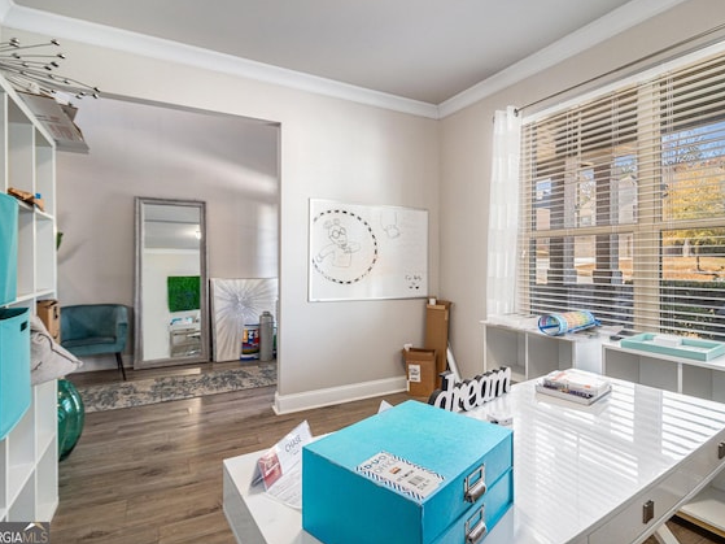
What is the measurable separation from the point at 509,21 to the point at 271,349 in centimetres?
405

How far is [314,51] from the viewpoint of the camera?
2764 millimetres

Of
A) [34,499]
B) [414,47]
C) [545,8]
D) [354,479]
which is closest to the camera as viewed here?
[354,479]

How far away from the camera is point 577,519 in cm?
71

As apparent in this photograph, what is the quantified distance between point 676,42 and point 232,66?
2727 millimetres

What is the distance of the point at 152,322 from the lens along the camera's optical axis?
181 inches

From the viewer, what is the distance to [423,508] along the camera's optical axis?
1.73 feet

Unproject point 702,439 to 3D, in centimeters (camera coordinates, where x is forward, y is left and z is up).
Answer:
(100, -89, -44)

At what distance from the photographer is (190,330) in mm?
4738

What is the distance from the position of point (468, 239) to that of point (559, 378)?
2.04m

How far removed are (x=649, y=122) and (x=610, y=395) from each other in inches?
63.2

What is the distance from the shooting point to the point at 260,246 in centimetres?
531

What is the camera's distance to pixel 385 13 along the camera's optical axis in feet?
7.58

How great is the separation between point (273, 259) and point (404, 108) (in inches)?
108

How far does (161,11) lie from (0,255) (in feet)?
6.29

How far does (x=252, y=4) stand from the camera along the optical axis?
2266 mm

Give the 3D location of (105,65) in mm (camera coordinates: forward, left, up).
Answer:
(2612, 1614, 1301)

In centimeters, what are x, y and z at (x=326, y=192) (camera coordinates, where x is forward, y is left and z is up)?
(328, 29, 64)

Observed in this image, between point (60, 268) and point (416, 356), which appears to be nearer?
point (416, 356)

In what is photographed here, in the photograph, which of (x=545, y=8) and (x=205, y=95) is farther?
(x=205, y=95)

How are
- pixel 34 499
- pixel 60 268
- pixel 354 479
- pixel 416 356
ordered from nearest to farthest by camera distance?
pixel 354 479, pixel 34 499, pixel 416 356, pixel 60 268

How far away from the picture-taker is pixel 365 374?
11.4ft

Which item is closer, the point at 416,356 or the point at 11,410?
the point at 11,410
